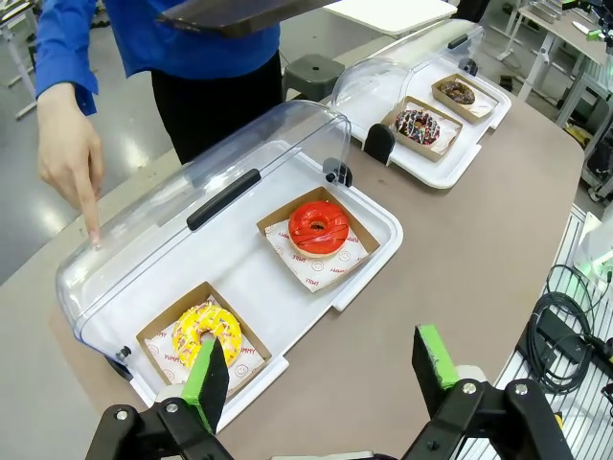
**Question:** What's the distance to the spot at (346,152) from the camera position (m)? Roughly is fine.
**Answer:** That's 0.50 metres.

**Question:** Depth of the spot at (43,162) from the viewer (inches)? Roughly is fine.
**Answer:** 12 inches from the camera.

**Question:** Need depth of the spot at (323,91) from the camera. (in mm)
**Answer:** 1616 millimetres from the camera.

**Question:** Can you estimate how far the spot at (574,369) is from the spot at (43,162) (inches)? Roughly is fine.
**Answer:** Approximately 40 inches.

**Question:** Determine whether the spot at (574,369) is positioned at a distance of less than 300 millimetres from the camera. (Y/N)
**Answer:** N

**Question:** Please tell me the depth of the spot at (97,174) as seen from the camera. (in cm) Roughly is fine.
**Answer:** Around 35 centimetres.

